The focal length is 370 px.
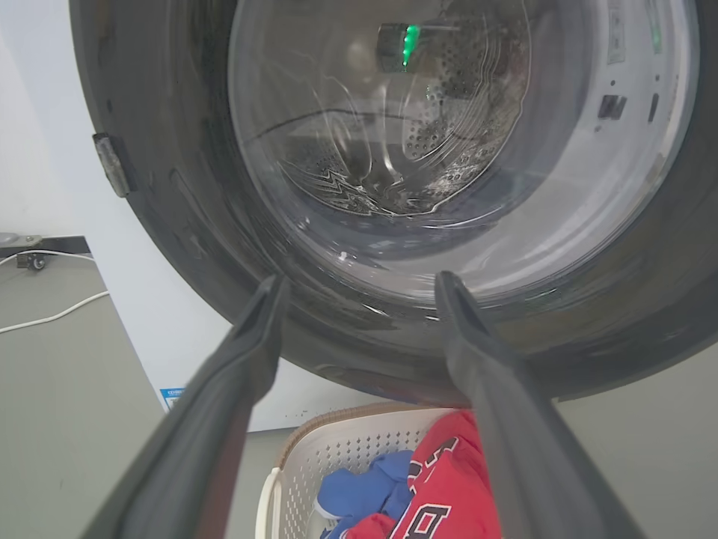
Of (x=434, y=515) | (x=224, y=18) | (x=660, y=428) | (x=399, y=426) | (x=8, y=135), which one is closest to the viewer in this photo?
(x=224, y=18)

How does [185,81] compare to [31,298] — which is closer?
[185,81]

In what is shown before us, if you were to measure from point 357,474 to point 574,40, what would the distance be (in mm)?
532

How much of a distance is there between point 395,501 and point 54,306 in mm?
839

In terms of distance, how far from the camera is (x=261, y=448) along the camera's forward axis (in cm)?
55.1

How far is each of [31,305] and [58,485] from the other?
48.8 cm

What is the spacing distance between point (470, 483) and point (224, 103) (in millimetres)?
424

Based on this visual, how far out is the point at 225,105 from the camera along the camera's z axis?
0.289 m

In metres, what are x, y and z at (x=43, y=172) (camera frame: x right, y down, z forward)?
(-0.728, -0.223, 0.851)

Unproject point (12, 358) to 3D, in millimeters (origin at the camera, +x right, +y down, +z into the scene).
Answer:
(-656, 169, 704)

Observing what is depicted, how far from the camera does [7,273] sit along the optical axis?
92.0cm

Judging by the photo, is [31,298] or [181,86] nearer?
[181,86]

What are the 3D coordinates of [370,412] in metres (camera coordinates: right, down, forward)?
(0.013, 0.169, 0.441)

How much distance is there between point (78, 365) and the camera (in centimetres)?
69.3

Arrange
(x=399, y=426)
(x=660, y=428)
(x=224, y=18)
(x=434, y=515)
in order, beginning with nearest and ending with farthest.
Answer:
(x=224, y=18) < (x=434, y=515) < (x=399, y=426) < (x=660, y=428)

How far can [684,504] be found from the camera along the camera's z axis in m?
0.478

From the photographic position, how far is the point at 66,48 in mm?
250

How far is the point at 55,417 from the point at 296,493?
46.5 centimetres

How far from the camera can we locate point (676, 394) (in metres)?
0.623

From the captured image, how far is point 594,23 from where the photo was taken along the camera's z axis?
0.955ft

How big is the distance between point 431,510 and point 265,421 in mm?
265

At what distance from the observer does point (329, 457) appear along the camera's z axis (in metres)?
0.460

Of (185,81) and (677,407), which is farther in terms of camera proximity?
(677,407)
